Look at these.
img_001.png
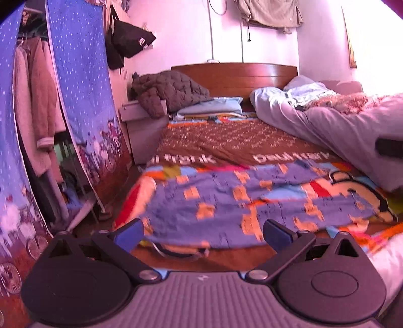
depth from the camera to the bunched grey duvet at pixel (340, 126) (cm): 66.2
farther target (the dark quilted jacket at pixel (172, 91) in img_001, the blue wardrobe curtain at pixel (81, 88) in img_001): dark quilted jacket
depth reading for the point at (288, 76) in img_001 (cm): 186.3
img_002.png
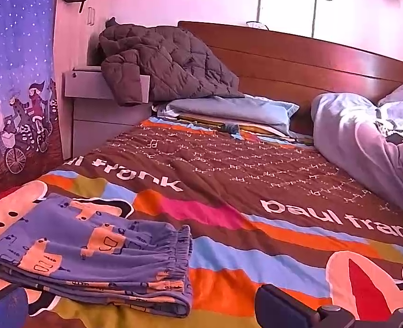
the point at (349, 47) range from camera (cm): 197.6
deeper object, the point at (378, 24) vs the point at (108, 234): point at (378, 24)
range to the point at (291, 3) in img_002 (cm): 201.4
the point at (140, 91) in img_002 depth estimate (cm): 157.0
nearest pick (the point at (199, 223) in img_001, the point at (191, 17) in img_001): point at (199, 223) in img_001
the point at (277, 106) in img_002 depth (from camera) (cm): 184.8
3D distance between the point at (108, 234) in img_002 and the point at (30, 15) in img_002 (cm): 109.4
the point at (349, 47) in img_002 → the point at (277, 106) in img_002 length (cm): 68.7
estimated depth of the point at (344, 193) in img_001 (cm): 49.9
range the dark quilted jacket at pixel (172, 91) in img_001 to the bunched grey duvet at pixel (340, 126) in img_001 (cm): 134.2
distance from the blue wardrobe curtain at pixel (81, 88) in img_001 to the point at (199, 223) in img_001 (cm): 99.0
